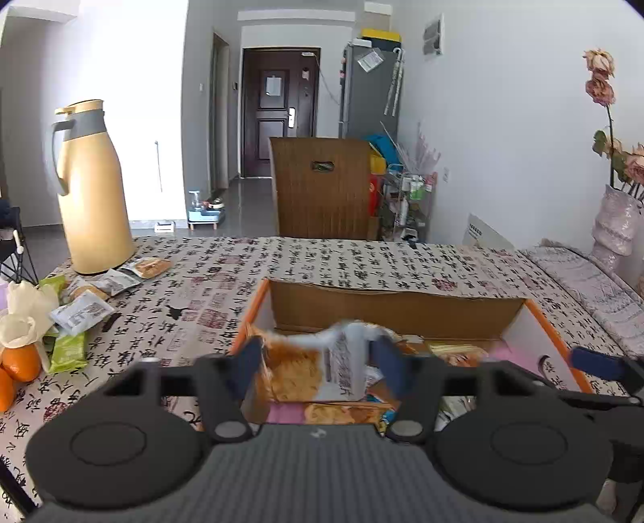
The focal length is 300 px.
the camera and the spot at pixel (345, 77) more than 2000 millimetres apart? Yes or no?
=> Yes
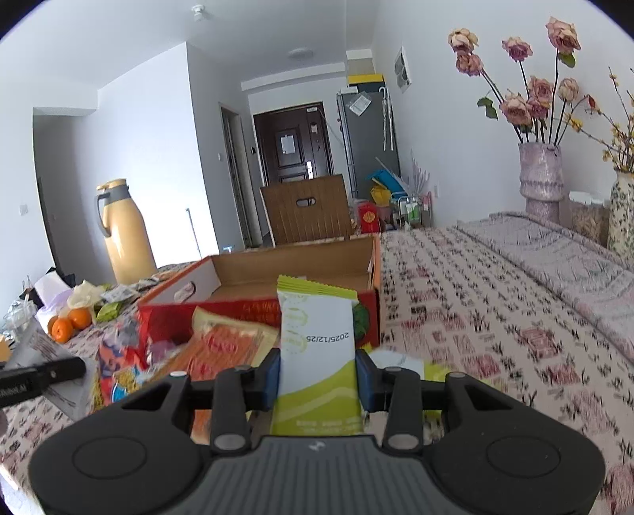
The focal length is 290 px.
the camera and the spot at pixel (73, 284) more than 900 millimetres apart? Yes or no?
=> Yes
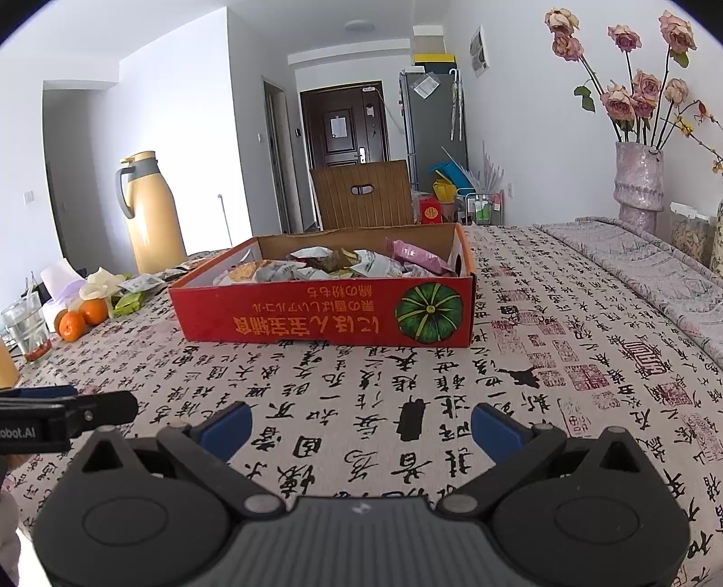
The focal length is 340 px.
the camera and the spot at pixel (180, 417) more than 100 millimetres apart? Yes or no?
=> Yes
